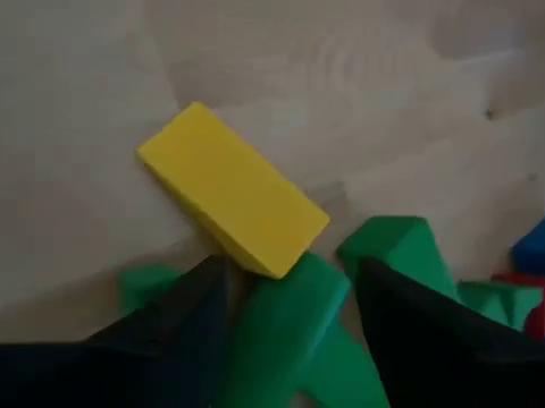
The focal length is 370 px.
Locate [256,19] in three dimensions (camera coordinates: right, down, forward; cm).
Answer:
(-0.7, -7.5, 15.0)

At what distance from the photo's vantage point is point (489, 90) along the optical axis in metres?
0.24

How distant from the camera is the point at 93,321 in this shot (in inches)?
4.57

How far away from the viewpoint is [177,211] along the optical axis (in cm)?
13.2

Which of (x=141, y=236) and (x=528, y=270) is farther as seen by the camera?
(x=528, y=270)

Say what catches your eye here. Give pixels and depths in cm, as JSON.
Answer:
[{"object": "green block", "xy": [282, 330], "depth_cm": 12.3}]

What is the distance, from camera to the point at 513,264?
250 mm

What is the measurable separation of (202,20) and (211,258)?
0.09 m

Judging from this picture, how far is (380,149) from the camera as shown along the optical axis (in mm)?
188

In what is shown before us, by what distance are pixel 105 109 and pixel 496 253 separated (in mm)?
244

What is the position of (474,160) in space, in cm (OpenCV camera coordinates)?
(12.3, -2.7, 23.2)

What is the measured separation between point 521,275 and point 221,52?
0.22 metres

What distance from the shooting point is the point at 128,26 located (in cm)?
12.4

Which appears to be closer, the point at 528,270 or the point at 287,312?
the point at 287,312

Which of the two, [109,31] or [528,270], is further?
[528,270]

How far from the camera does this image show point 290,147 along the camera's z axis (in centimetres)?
15.9

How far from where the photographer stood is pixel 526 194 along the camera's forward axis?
26.6 cm

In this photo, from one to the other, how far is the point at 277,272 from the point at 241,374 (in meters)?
0.04
